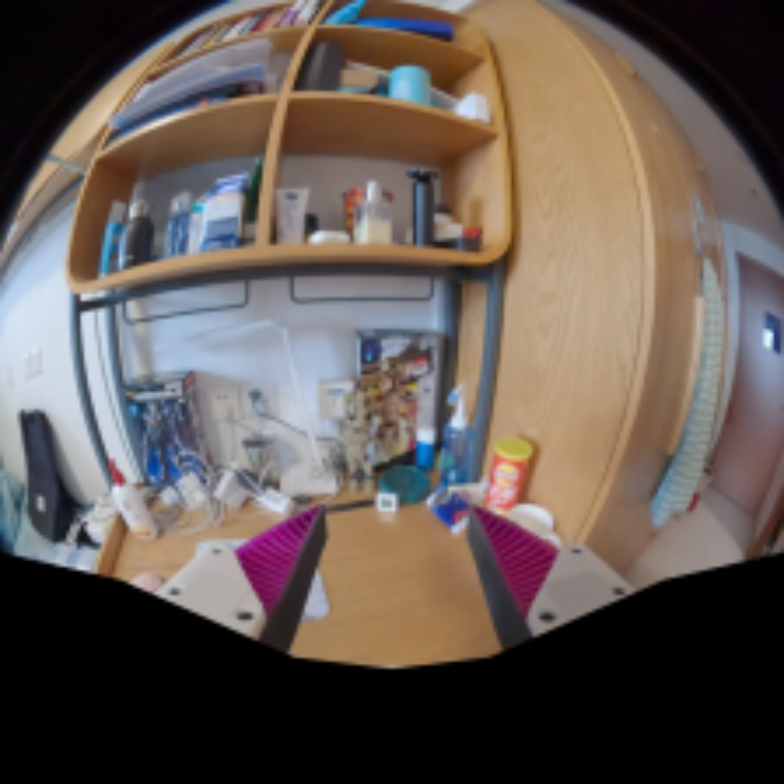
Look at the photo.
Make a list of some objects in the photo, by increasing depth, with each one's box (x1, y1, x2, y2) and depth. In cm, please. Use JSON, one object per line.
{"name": "white tube", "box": [276, 189, 312, 245], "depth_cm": 41.6}
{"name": "black cylindrical bottle", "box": [406, 168, 438, 245], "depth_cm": 43.2}
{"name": "red chip canister", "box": [486, 438, 532, 514], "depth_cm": 51.2}
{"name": "white power strip", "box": [256, 490, 294, 518], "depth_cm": 63.6}
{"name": "blue packet", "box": [427, 486, 472, 536], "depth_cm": 64.9}
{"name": "white desk lamp", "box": [154, 318, 336, 497], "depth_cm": 73.6}
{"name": "blue spray bottle", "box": [441, 385, 472, 486], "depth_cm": 75.5}

